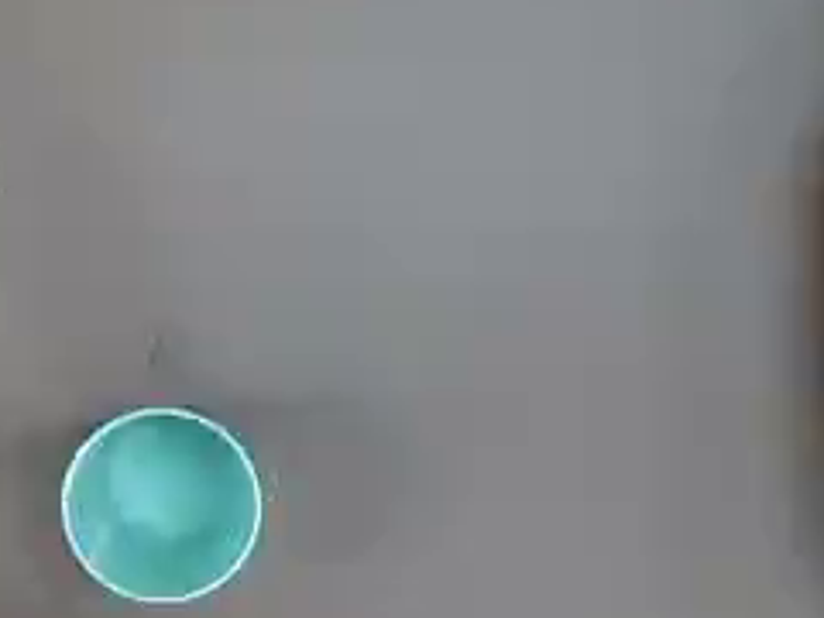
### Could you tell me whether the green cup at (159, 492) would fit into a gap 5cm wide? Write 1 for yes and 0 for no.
0

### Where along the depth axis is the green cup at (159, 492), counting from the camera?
58.3cm

